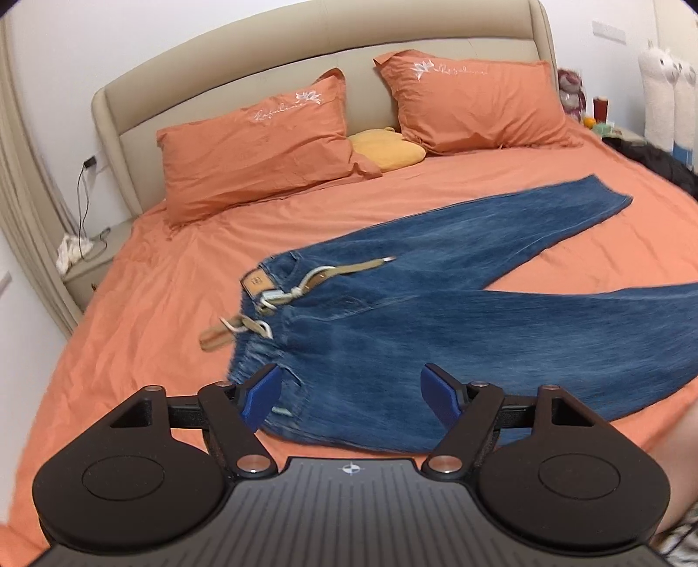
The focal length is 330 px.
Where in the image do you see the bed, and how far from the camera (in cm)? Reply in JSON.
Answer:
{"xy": [153, 305], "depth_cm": 63.4}

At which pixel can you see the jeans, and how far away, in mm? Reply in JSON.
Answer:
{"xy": [436, 332], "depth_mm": 443}

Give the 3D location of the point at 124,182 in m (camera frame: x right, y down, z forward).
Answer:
(-0.944, -0.459, 1.052)

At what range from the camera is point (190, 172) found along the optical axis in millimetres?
877

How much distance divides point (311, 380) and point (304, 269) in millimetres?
231

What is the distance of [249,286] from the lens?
586 millimetres

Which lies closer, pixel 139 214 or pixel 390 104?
pixel 390 104

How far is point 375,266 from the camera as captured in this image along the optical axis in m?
0.58

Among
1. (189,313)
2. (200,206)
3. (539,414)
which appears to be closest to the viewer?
(539,414)

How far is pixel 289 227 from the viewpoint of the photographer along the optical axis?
2.475 feet

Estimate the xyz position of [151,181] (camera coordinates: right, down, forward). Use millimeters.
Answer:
(-807, -452, 1072)

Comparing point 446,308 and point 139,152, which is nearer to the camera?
point 446,308

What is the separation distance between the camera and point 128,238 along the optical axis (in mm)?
987

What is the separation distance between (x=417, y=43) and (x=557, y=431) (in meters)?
1.29

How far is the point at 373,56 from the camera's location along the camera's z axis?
92.3 cm

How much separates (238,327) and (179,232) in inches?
22.35

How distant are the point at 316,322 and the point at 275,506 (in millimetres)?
435

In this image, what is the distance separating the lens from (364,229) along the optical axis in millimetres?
672

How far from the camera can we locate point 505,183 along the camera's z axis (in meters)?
0.73
